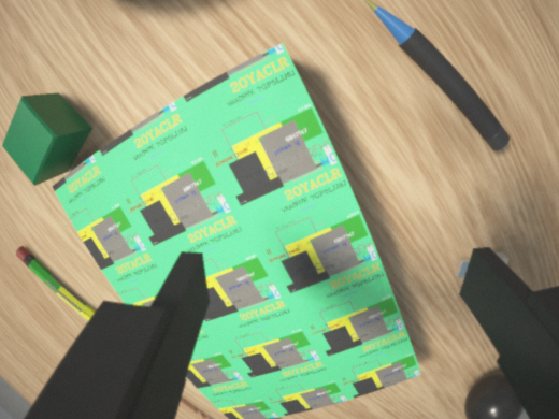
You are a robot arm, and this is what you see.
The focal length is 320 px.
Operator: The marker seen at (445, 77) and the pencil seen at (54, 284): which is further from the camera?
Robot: The pencil, I'd say.
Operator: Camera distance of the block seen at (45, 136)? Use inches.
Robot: It's about 5.0 in away.
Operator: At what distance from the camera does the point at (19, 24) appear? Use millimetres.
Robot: Roughly 136 mm.
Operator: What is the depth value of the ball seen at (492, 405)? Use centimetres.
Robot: I'd estimate 17.6 cm.
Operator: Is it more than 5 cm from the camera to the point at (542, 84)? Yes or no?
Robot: Yes
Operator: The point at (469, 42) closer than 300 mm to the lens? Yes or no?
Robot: Yes
